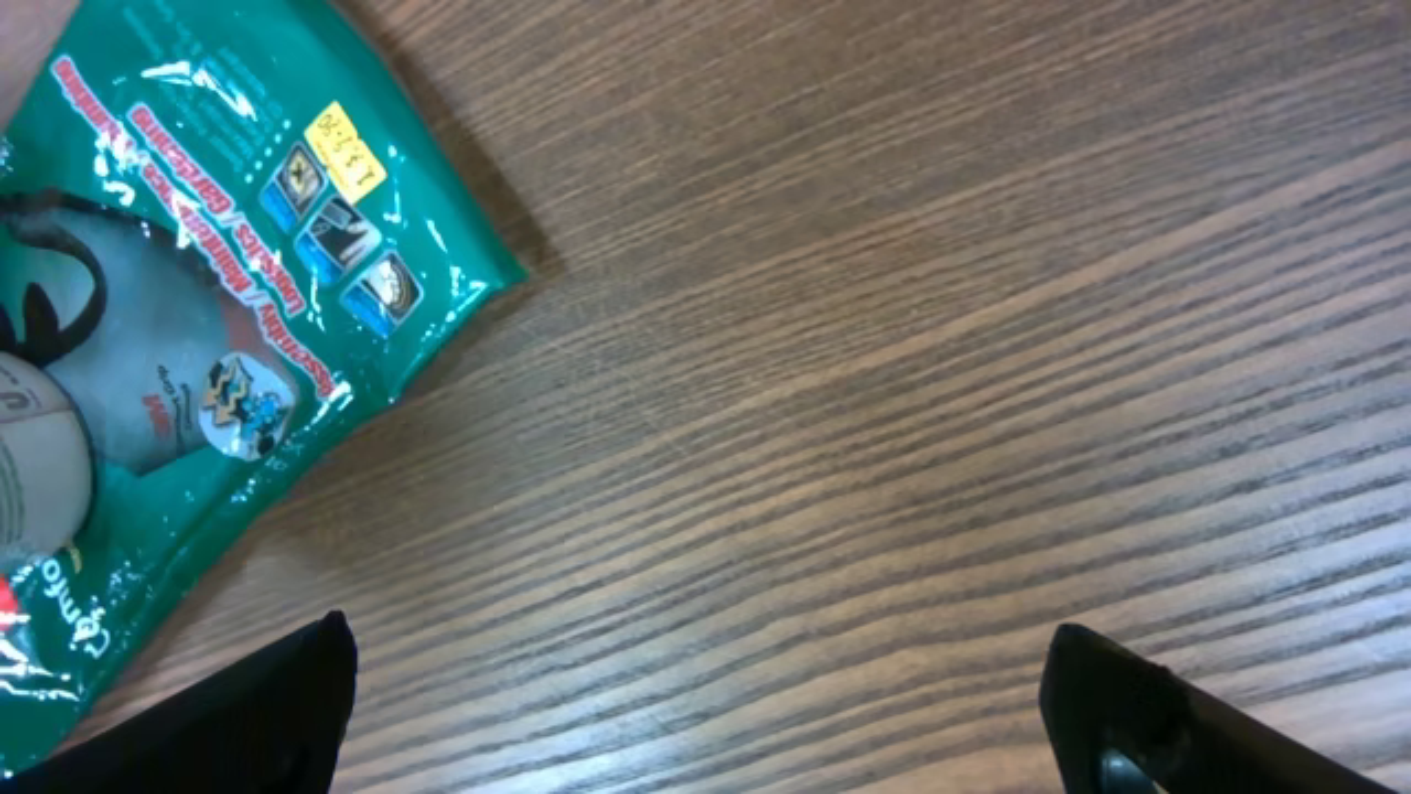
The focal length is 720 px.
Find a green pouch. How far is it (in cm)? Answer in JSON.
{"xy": [252, 252], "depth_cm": 18.1}
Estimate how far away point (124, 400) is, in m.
0.204
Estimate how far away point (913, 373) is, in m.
0.166
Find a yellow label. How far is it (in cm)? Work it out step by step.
Position in the image: (345, 155)
Edges: (319, 118), (369, 191)
Size in the image = sqrt((369 - 319)^2 + (191 - 118)^2) = 88 px
Actual size: about 2.2 cm
Depth = focal length * actual size / size in the image = 720 * 2.2 / 88 = 18.0 cm
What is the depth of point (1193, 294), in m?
0.151
